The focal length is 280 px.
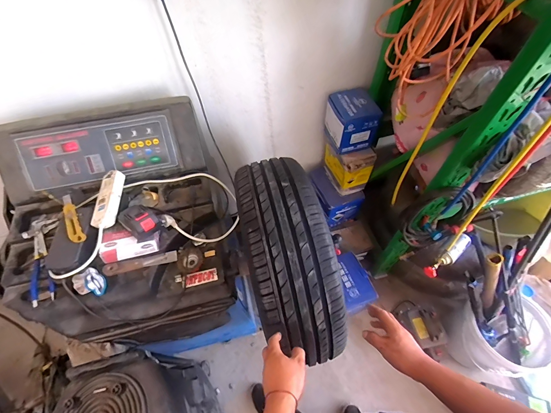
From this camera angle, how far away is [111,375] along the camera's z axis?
0.77m

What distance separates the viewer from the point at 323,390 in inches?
49.33

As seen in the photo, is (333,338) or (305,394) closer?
(333,338)

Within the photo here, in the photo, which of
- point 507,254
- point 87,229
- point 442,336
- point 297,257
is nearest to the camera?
point 297,257

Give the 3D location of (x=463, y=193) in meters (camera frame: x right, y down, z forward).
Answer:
(0.560, -0.039, 0.820)

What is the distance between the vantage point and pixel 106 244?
28.12 inches

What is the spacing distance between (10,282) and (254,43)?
3.223 feet

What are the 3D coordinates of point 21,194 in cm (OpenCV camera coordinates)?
(-74.8, -3.6, 81.1)

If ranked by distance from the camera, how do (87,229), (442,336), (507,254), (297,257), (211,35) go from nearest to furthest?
1. (297,257)
2. (87,229)
3. (211,35)
4. (507,254)
5. (442,336)

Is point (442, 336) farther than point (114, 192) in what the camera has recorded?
Yes

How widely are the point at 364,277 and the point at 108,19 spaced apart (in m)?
1.32

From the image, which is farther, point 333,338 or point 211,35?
point 211,35

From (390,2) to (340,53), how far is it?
0.21 metres

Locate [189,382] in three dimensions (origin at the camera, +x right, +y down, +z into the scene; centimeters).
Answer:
(-32.3, 66.1, 103.5)

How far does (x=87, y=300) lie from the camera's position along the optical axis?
0.72 m

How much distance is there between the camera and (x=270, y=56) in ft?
3.33

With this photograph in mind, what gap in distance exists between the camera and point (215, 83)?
95.7 cm

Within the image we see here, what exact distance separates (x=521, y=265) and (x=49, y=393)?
1.97 metres

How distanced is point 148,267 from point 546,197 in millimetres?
1504

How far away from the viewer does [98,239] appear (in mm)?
718

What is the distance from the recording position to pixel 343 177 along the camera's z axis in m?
1.27

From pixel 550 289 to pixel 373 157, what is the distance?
1.09m

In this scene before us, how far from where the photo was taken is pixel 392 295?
1.46 metres
